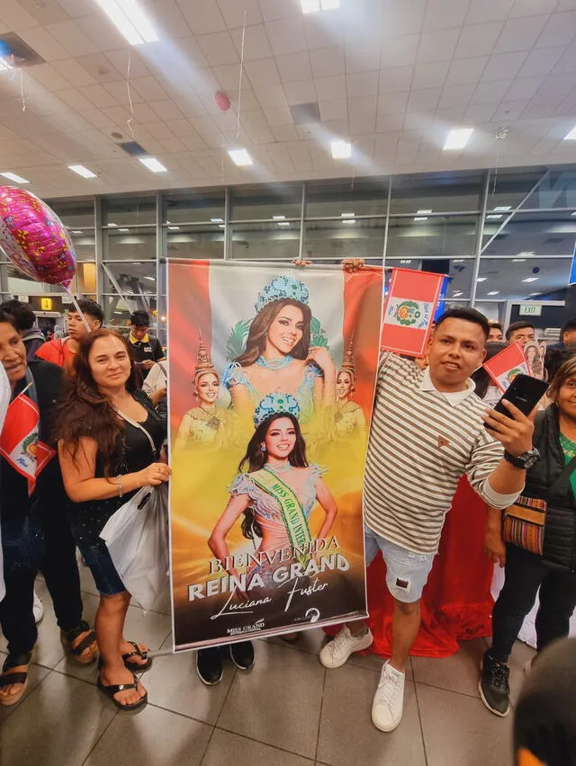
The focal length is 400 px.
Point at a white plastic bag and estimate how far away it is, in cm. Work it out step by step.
Location: (140, 544)
Edges: (141, 606), (143, 486)
Size in pixels = √((143 − 141)² + (606 − 486)²) = 120 px
Physical size ≈ 38.6 cm
Depth = focal length × physical size / size in pixels = 400 × 38.6 / 120 = 128.7 cm
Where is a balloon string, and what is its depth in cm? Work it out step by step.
Location: (240, 79)
Edges: (237, 138), (245, 8)
Size in pixels = √((245 − 237)² + (138 − 8)²) = 130 px
Physical size ≈ 116.8 cm
Depth = focal length × physical size / size in pixels = 400 × 116.8 / 130 = 359.4 cm
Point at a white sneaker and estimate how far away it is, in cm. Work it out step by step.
Location: (389, 699)
Edges: (384, 731), (392, 667)
Size in pixels = √((392 − 384)² + (731 − 667)²) = 64 px
Physical size ≈ 21.8 cm
Depth = focal length × physical size / size in pixels = 400 × 21.8 / 64 = 136.2 cm
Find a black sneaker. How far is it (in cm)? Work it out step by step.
Location: (494, 685)
Edges: (488, 651), (500, 717)
Size in pixels = √((500 − 488)² + (717 − 651)²) = 67 px
Physical size ≈ 23.8 cm
Depth = focal length × physical size / size in pixels = 400 × 23.8 / 67 = 142.1 cm
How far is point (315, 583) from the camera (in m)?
1.342
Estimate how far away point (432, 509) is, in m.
1.246
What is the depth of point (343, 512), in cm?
134.6
